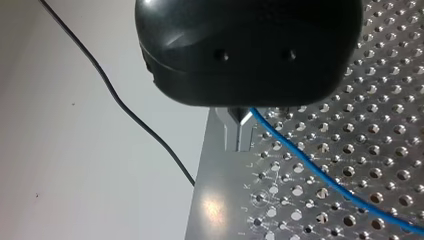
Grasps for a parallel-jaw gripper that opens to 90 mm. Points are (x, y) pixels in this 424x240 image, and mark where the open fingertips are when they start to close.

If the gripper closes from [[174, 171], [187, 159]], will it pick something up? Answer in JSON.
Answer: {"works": false, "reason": "off_balance"}

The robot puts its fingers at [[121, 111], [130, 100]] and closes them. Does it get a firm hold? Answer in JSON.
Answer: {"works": true}

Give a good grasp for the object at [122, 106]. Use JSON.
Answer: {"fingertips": [[123, 118], [137, 106]]}

